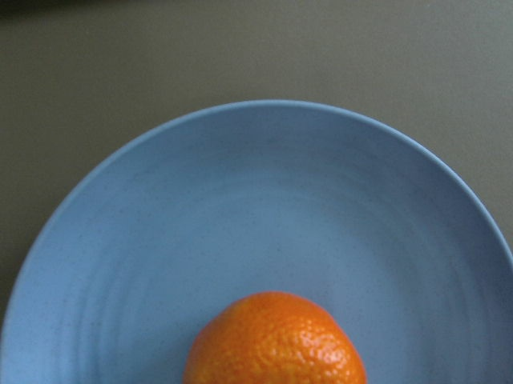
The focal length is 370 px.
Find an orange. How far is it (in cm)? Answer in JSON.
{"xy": [273, 338], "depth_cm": 13.6}
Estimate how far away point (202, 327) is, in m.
0.177
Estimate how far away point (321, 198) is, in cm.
18.4
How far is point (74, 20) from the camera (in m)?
0.185
